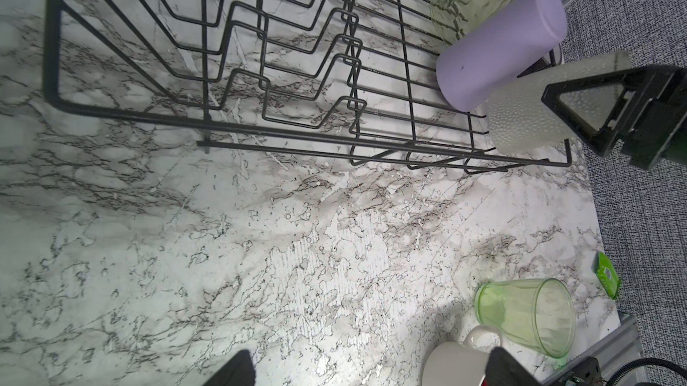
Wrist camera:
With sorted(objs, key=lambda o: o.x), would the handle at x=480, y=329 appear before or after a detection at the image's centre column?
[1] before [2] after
[2] after
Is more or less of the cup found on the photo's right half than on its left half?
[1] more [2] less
[1] more
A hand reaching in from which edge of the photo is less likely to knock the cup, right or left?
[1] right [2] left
[2] left
